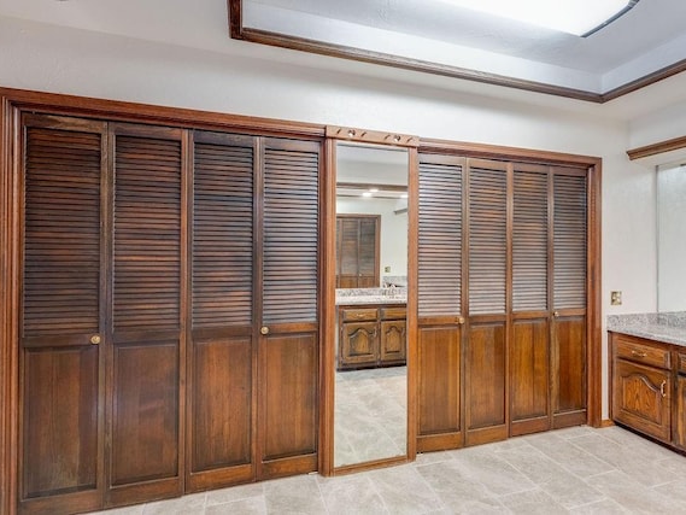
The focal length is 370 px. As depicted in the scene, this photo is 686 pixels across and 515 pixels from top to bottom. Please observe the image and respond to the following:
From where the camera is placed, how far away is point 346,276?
8.28ft

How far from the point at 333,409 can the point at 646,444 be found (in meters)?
2.39

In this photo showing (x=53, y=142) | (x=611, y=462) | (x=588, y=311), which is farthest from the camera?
(x=588, y=311)

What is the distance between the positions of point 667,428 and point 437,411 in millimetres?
1668

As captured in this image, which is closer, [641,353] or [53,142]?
[53,142]

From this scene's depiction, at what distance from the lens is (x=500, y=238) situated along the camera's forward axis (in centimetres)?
274

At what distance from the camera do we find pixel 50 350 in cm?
200

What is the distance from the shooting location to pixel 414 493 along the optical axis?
7.03 feet

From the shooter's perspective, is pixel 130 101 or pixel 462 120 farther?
pixel 462 120

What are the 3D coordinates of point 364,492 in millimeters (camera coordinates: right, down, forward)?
(131, 1384, 2166)

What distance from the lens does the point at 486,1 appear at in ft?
6.00

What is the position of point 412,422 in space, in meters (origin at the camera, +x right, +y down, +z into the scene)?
(0.48, 1.13, 2.50)

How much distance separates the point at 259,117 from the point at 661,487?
328cm

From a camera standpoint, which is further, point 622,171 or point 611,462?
point 622,171

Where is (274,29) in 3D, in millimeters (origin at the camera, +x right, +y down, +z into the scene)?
(-370, -1238, 2022)

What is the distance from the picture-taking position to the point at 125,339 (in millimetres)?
2084

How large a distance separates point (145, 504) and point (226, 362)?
857 millimetres

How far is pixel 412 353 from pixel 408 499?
33.0 inches

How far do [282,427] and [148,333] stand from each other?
38.3 inches

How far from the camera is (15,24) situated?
75.6 inches

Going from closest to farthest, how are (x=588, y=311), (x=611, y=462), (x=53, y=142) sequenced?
(x=53, y=142) < (x=611, y=462) < (x=588, y=311)

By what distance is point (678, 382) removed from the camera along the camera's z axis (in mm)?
2492

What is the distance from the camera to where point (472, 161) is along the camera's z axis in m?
2.67
